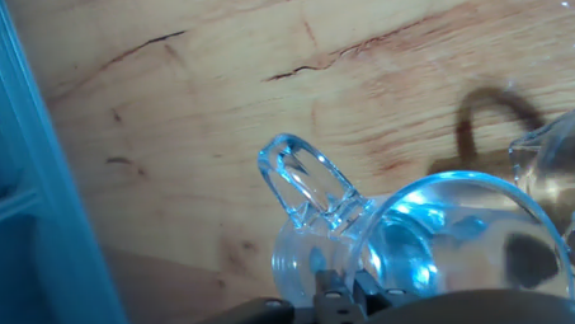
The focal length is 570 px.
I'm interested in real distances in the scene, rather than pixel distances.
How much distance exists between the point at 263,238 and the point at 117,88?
25.1 cm

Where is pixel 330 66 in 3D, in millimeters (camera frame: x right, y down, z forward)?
(33, -73, 440)

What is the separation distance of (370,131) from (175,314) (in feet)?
1.539

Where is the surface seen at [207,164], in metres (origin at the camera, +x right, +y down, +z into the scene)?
(-0.084, 0.003, 0.597)

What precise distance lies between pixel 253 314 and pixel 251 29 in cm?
38.2

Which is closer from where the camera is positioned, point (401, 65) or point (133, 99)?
point (401, 65)

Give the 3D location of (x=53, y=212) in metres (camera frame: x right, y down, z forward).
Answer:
(-0.395, 0.086, 0.951)

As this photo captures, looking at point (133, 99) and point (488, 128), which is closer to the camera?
point (488, 128)

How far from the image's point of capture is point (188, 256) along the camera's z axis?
0.700 metres

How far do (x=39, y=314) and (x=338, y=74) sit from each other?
1003 millimetres

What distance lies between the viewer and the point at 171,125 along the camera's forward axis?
613mm

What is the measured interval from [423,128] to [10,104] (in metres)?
0.731

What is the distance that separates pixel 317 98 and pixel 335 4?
0.078 meters

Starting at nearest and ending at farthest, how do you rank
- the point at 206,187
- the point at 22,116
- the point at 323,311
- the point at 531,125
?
the point at 323,311
the point at 531,125
the point at 206,187
the point at 22,116

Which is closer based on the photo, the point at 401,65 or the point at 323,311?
the point at 323,311

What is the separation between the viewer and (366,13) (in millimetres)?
401

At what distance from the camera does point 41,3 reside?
70.2cm

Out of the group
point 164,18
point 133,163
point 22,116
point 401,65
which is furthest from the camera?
point 22,116

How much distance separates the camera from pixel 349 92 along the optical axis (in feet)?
1.435

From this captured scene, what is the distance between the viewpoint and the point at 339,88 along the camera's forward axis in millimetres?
442

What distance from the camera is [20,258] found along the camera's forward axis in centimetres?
114.9

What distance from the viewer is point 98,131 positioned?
0.733 meters

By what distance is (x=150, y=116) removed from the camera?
0.636 m
